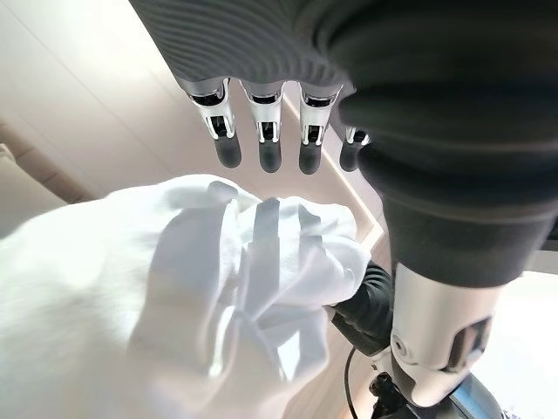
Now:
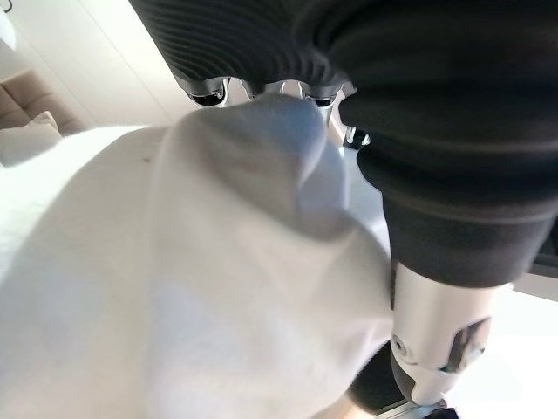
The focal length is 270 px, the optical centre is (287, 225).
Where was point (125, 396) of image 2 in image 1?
out of view
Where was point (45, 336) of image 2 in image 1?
out of view
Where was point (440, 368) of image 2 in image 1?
on the gripper
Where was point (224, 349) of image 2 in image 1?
out of view
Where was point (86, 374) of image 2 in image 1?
out of view
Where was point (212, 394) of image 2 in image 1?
out of view
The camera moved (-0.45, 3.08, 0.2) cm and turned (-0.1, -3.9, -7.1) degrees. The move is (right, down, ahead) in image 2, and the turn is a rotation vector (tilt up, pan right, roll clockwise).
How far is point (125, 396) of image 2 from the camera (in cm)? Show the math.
Match in image 1: out of view, so can't triangulate
Estimated depth ≈ 8.6 cm
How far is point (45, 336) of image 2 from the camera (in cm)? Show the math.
Match in image 1: out of view, so can't triangulate
Estimated depth ≈ 8.2 cm
